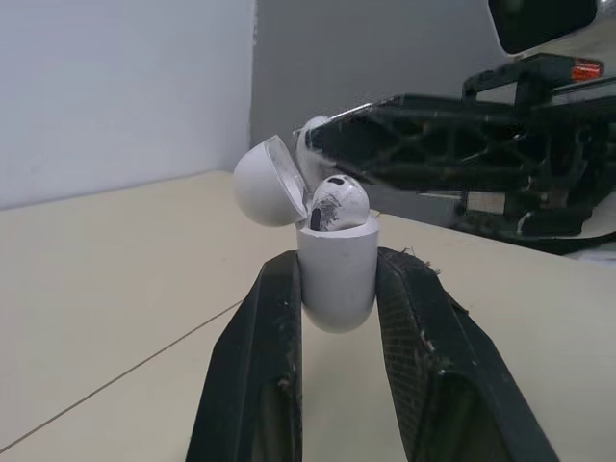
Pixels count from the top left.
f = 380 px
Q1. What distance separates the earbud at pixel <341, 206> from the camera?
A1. 9 centimeters

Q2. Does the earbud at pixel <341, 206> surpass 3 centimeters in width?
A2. nope

